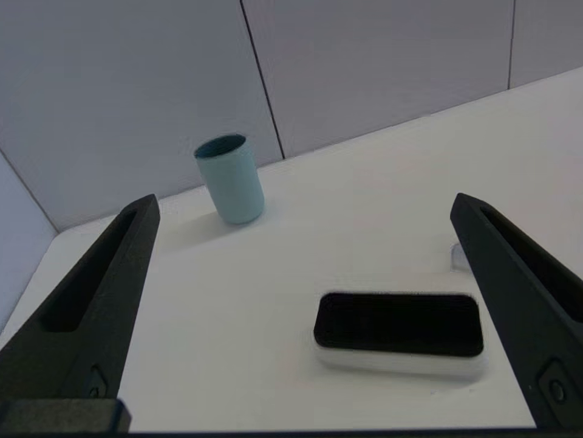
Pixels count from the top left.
Seen from the camera, the pale blue cup @ x=230, y=177 lies at a depth of 19.4 in.
distance from the spot at pixel x=368, y=228 to the pale blue cup @ x=230, y=177 is roughly 7.2 in
Depth-wise, the spot at pixel x=567, y=113 exceeds the spot at pixel x=368, y=228 by 3.9 in.
From the spot at pixel x=189, y=347 to the spot at pixel x=535, y=76 it is 27.7 in.
The 3D distance between the spot at pixel x=92, y=46 and the spot at pixel x=299, y=247 comes to 15.9 in.
Subtracting the depth of the spot at pixel x=189, y=347 from that of the spot at pixel x=92, y=46 gives 6.2 in.
